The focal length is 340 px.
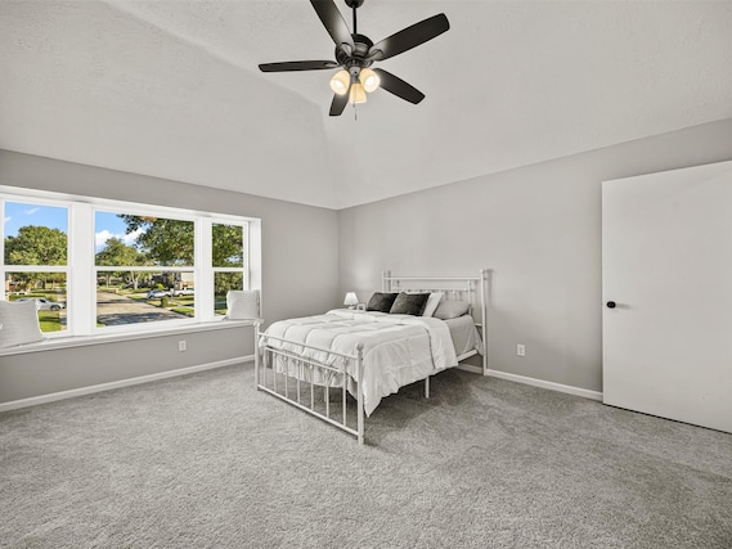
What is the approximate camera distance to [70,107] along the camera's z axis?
3.10 m

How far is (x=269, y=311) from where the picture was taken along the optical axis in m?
5.19

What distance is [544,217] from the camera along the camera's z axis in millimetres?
3768

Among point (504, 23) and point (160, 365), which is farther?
point (160, 365)

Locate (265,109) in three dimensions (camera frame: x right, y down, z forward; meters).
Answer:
(-1.17, -1.91, 3.92)

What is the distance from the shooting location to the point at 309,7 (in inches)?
104

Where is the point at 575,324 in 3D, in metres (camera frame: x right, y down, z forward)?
(2.18, 0.52, 3.56)

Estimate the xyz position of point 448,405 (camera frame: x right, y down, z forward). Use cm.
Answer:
(79, 126, 327)

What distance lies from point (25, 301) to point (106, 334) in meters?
0.77

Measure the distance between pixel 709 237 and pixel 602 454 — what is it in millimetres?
1960

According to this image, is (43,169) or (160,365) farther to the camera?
(160,365)

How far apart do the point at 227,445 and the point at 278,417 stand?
55 cm

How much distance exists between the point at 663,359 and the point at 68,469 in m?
4.62

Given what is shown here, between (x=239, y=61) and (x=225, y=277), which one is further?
(x=225, y=277)

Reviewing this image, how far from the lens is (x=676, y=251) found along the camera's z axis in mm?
2904

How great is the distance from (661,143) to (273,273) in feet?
15.7

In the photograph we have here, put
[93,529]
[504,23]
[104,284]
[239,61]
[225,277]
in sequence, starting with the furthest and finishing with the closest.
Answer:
[225,277], [104,284], [239,61], [504,23], [93,529]

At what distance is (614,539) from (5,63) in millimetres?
5151

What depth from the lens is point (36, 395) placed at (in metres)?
3.30

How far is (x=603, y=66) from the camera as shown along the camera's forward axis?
2783 millimetres

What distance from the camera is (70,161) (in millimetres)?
3512

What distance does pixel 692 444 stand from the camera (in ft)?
8.30

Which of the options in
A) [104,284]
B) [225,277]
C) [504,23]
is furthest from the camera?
[225,277]
